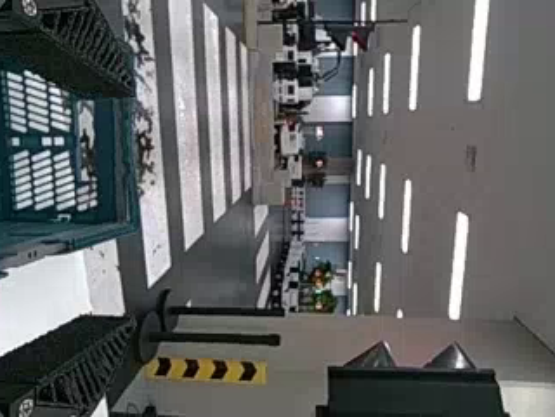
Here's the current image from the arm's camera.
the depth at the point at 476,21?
I'd say 369.9 centimetres.
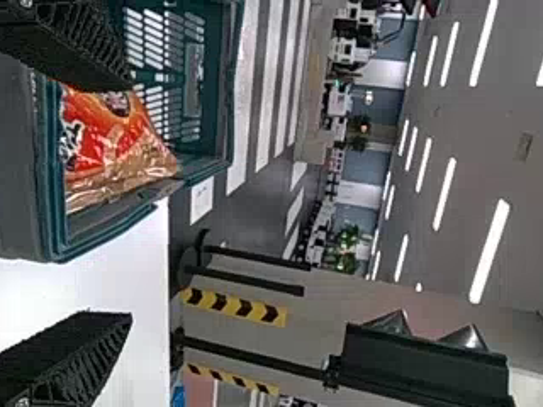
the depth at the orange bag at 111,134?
I'd say 28.8 centimetres.
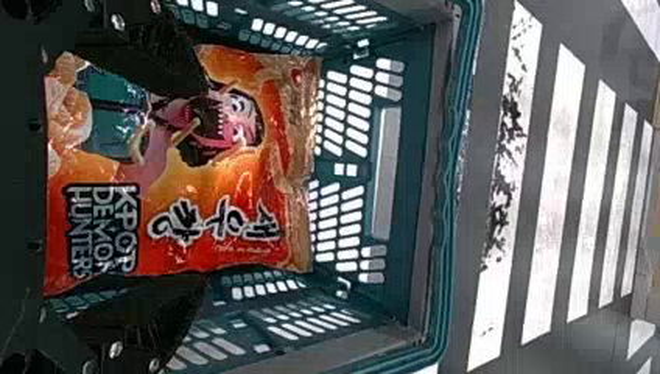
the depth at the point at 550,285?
I'd say 273.4 centimetres.
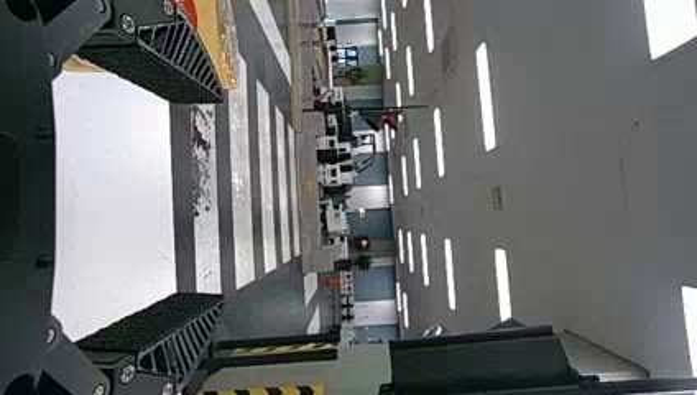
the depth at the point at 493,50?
I'd say 398.9 centimetres.
